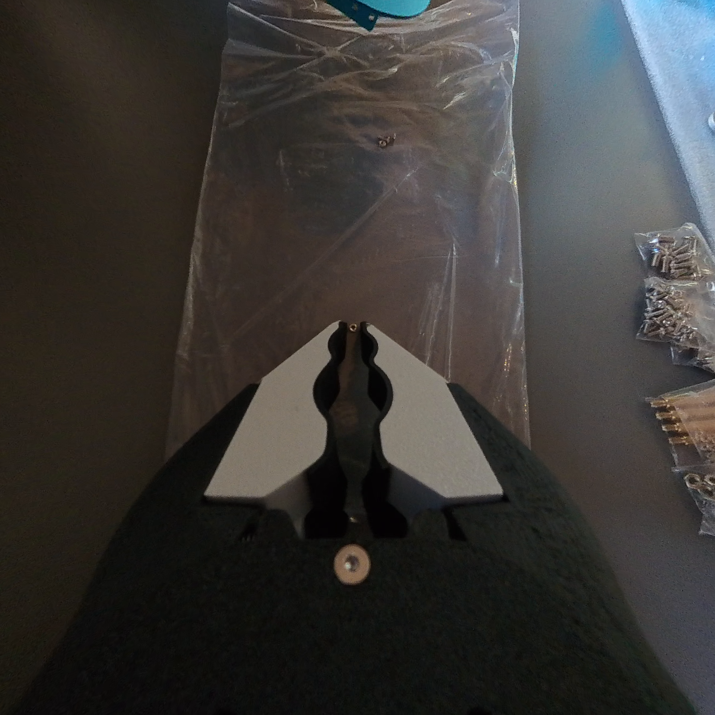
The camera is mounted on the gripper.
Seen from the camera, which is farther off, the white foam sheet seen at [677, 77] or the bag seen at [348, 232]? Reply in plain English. My answer is the white foam sheet.
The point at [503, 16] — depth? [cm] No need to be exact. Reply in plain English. 20 cm or so.
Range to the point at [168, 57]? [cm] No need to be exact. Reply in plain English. 18 cm.
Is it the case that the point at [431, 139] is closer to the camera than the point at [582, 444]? no
